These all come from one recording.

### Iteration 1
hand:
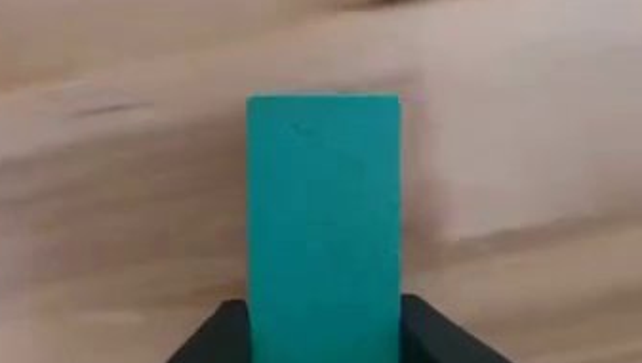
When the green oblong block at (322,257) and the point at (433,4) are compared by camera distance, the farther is the point at (433,4).
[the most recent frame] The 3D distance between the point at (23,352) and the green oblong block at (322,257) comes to seven centimetres.

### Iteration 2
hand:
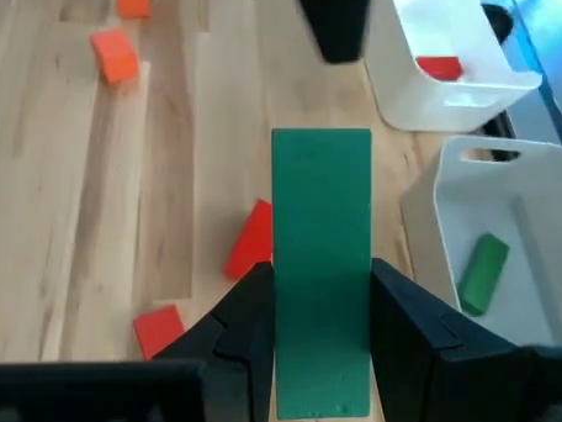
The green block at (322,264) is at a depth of ten centimetres.
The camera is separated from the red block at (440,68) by forty-five centimetres.
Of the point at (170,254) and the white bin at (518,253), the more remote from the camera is the white bin at (518,253).

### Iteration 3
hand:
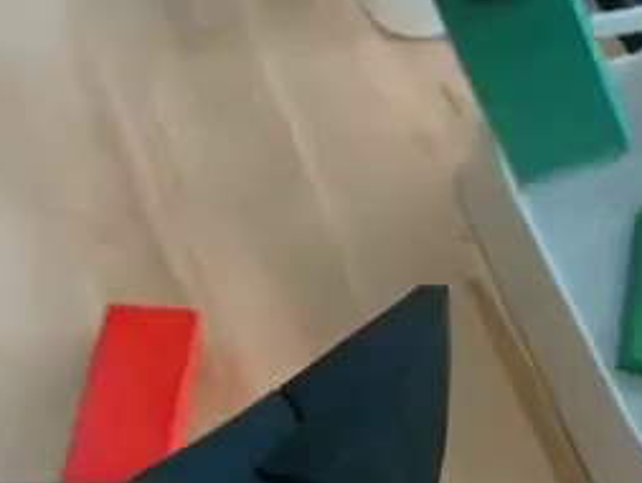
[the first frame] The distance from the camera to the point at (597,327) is thirteen centimetres.
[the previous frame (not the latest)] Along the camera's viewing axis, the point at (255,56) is forty-two centimetres out.
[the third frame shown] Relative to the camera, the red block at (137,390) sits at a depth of twenty-eight centimetres.
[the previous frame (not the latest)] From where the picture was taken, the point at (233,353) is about six centimetres away.
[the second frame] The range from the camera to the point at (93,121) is thirty-five centimetres.
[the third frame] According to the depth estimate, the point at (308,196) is thirty-five centimetres from the camera.
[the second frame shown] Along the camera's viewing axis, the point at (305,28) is forty-five centimetres out.
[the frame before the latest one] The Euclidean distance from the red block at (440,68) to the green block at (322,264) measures forty-three centimetres.
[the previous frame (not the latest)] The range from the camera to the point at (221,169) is thirty-six centimetres.
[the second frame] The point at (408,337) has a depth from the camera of seven centimetres.
